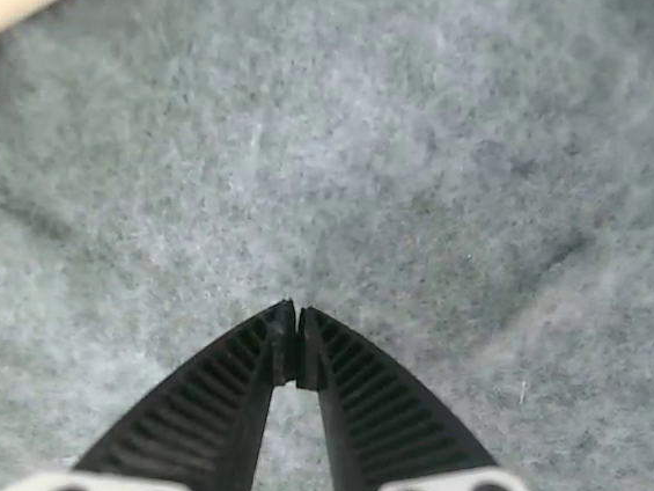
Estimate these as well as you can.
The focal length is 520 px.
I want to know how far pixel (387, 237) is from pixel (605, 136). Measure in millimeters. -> 55 mm
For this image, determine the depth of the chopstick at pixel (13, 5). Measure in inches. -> 4.3 in
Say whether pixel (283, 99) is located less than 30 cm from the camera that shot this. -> Yes
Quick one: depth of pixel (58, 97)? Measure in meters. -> 0.118 m
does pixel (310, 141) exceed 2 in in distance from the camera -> Yes
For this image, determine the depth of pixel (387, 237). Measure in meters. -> 0.127 m
